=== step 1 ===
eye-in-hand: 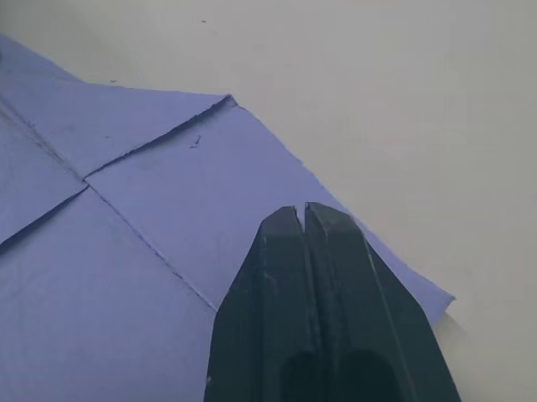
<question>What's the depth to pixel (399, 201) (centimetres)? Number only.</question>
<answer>11.5</answer>
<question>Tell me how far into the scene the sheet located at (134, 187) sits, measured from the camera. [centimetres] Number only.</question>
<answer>11.1</answer>
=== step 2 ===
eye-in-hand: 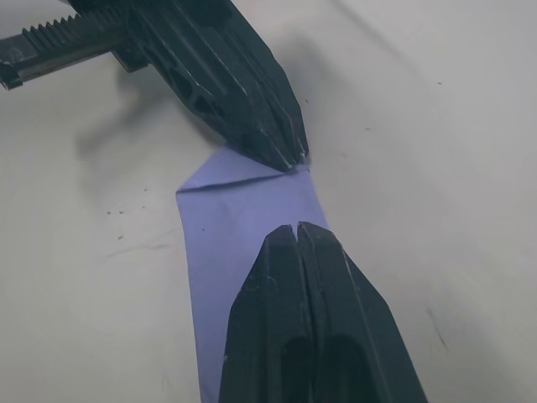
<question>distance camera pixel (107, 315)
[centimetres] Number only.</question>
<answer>9.6</answer>
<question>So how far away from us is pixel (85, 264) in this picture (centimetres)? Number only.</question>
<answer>10.6</answer>
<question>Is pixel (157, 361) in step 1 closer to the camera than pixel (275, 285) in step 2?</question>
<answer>No</answer>
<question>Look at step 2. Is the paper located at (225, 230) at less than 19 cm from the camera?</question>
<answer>Yes</answer>
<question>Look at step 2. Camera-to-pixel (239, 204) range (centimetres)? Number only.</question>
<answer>11.3</answer>
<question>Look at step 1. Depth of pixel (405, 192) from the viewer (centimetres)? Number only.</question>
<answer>11.7</answer>
